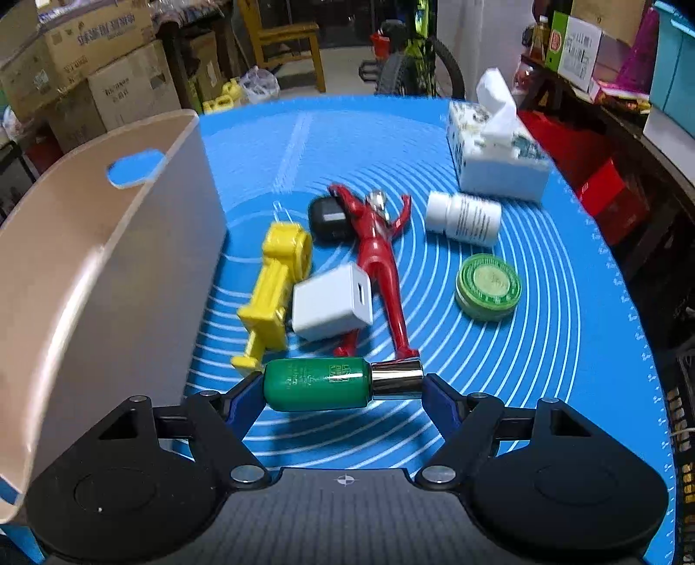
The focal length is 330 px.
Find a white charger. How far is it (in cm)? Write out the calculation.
Location: (332, 302)
Opposite edges: (291, 315), (370, 291)
Size in the image = sqrt((370 - 291)^2 + (315 - 291)^2) = 83 px
True size: about 5.2 cm
Distance from the camera = focal length * true size / size in the image = 330 * 5.2 / 83 = 20.7 cm
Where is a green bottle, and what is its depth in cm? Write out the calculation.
Location: (317, 383)
Opposite edges: (263, 385), (421, 381)
Size in the image = sqrt((421 - 263)^2 + (385 - 381)^2) = 158 px
True size: about 6.8 cm
Distance from the camera = focal length * true size / size in the image = 330 * 6.8 / 158 = 14.2 cm
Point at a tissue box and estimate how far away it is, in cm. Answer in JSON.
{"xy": [495, 152], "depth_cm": 25.7}
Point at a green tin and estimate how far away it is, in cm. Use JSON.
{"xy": [489, 287], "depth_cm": 21.1}
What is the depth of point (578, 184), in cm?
76.0
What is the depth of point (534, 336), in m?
0.21
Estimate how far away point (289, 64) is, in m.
2.08
